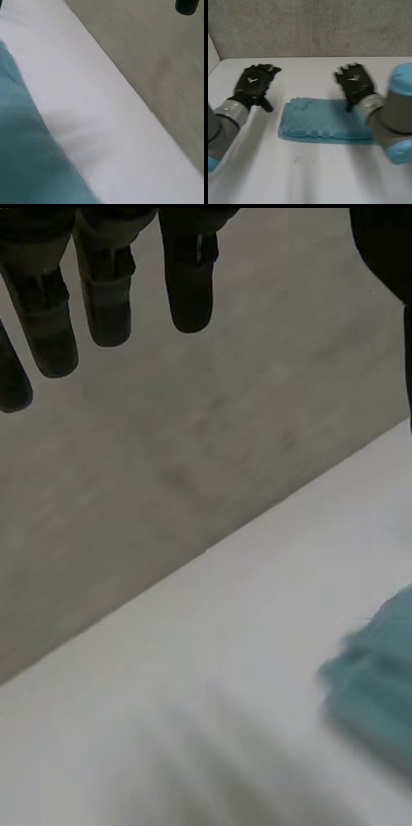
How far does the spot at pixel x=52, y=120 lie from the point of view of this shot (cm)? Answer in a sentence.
From where the picture was taken, the spot at pixel x=52, y=120 is about 38.6 centimetres away.
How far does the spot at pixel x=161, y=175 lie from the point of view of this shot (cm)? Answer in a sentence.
From the lens, the spot at pixel x=161, y=175 is about 49.1 centimetres away.
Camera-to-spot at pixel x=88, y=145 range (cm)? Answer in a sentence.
Seen from the camera, the spot at pixel x=88, y=145 lies at a depth of 40.6 centimetres.
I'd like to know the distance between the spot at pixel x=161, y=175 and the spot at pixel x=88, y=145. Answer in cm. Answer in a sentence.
Taking depth into account, the spot at pixel x=161, y=175 and the spot at pixel x=88, y=145 are 17.4 centimetres apart.
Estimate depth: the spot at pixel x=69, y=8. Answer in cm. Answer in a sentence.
Measured from the camera, the spot at pixel x=69, y=8 is 75.1 centimetres away.
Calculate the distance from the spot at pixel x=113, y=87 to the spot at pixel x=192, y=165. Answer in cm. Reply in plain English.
Straight-line distance, the spot at pixel x=113, y=87 to the spot at pixel x=192, y=165: 26.4 centimetres.
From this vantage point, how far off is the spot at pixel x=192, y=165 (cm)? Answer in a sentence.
Seen from the camera, the spot at pixel x=192, y=165 lies at a depth of 60.5 centimetres.
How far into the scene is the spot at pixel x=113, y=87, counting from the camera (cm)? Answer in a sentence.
Along the camera's viewing axis, the spot at pixel x=113, y=87 is 59.4 centimetres out.
